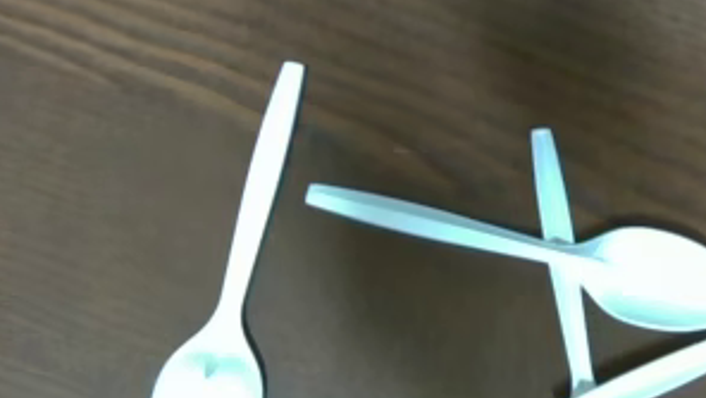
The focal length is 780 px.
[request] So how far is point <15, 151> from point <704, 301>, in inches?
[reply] 10.4 in
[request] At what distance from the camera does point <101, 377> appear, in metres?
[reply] 0.288 m
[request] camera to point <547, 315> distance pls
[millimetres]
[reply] 286 mm
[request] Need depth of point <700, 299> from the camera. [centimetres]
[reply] 27.5 cm
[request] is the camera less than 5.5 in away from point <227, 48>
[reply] nope
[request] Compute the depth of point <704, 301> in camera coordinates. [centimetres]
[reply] 27.5 cm
